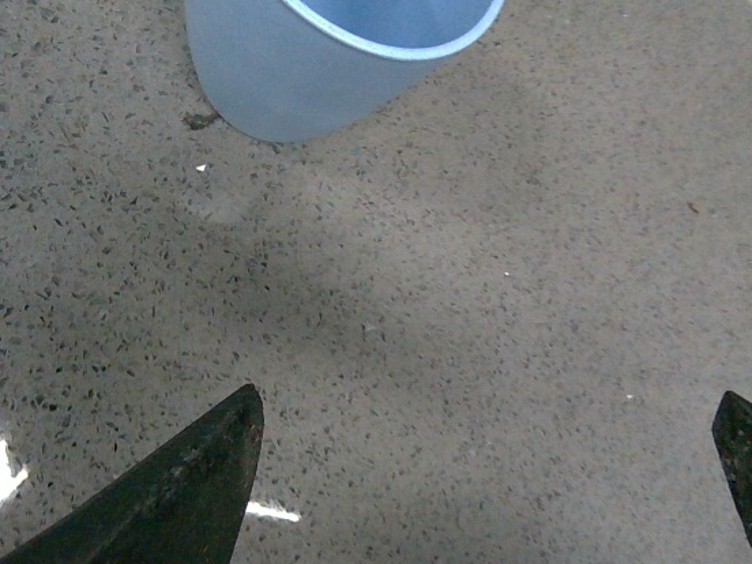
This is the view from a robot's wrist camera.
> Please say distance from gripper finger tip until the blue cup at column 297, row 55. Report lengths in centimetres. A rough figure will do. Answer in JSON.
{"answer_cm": 9}
